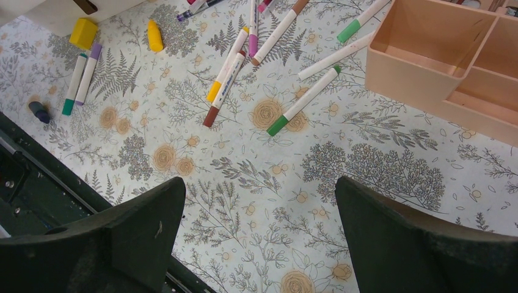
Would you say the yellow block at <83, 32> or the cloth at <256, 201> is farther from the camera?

The yellow block

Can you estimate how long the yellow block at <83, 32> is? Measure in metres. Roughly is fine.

0.06 m

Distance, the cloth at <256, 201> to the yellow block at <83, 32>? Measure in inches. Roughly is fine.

18 in

